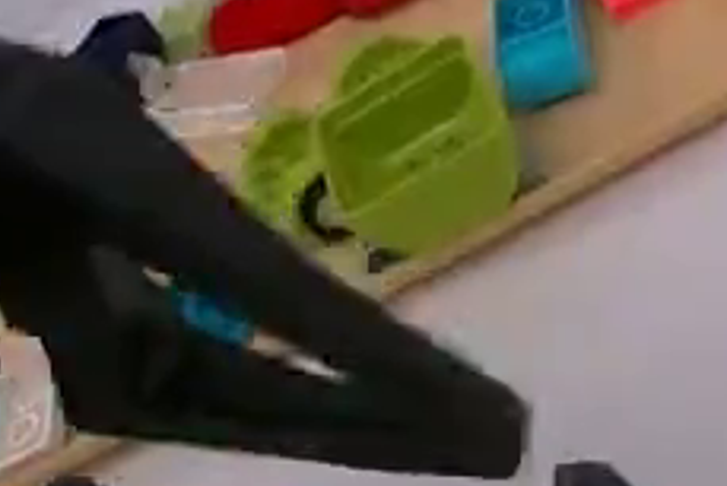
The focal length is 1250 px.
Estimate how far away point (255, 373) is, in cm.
18.3
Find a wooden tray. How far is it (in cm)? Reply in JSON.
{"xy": [687, 61], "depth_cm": 44.5}
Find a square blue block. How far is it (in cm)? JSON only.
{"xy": [538, 20], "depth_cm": 47.5}
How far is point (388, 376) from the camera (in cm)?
15.9
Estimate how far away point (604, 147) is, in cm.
43.4
